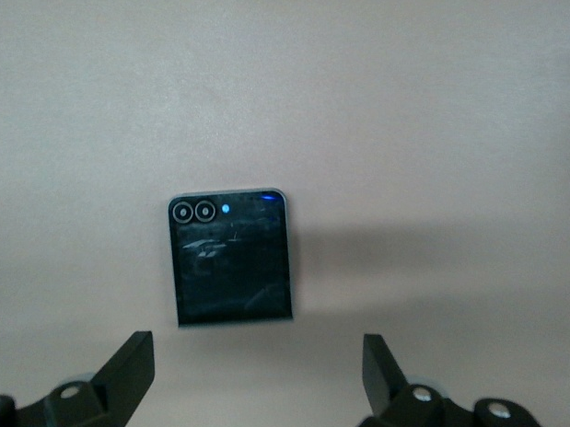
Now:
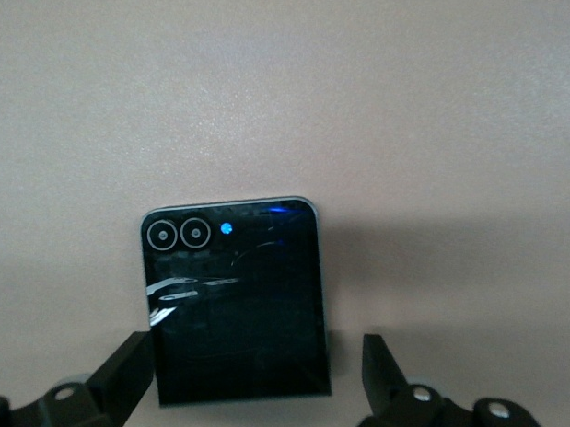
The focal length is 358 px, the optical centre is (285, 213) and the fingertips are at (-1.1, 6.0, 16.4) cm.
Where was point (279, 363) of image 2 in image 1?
[259, 299]
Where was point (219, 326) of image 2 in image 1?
[220, 273]
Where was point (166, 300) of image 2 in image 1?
[184, 256]
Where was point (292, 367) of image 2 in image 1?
[267, 303]
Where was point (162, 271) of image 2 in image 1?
[182, 236]
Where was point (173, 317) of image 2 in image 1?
[189, 268]
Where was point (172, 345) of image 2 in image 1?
[188, 287]
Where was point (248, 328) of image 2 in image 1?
[239, 277]
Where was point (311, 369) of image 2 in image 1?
[281, 303]
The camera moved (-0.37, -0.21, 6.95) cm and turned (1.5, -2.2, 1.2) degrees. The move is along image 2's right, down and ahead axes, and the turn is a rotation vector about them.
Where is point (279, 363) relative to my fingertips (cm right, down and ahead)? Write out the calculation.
Same point in image 1: (259, 299)
Lens distortion: small
With the camera's turn undone = (259, 299) rotated by (-1.5, 2.2, -1.2) degrees = (275, 309)
Disparity in y = 309 - 363 = -54 px
Pixels from centre = 309 - 213 = 96 px
Depth = (focal length · move down - pixels from centre · move ahead) / disparity = (358 · (-0.21) - 96 · 6.95) / (-54) = (-75.18 - 667.2) / (-54) = -742.38 / (-54) = 13.7 cm
Right of the camera = (x - centre x) · depth / focal length = (279 - 285) · 13.7 / 358 = -0.2 cm
Down from the camera = (y - centre y) · depth / focal length = (363 - 213) · 13.7 / 358 = 5.7 cm
From the fingertips = (right, down, depth) - fingertips = (-0.2, 5.7, 13.7) - (-1.1, 6.0, 16.4) = (0.9, -0.3, -2.7) cm
Between the fingers? maybe
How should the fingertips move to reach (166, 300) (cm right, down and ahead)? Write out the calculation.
Same point in image 1: (184, 256)
Lens distortion: small
With the camera's turn undone = (184, 256) rotated by (-1.5, 2.2, -1.2) degrees = (199, 267)
Disparity in x = 199 - 166 = 33 px
Pixels from centre = 199 - 285 = -86 px
Depth = (focal length · move right - pixels from centre · move ahead) / disparity = (358 · (-0.37) - (-86) · 6.95) / 33 = (-132.46 - (-597.7)) / 33 = 465.24 / 33 = 14.1 cm
Right of the camera = (x - centre x) · depth / focal length = (166 - 285) · 14.1 / 358 = -4.7 cm
Down from the camera = (y - centre y) · depth / focal length = (300 - 213) · 14.1 / 358 = 3.4 cm
From the fingertips = (right, down, depth) - fingertips = (-4.7, 3.4, 14.1) - (-1.1, 6.0, 16.4) = (-3.6, -2.6, -2.3) cm
Between the fingers? no
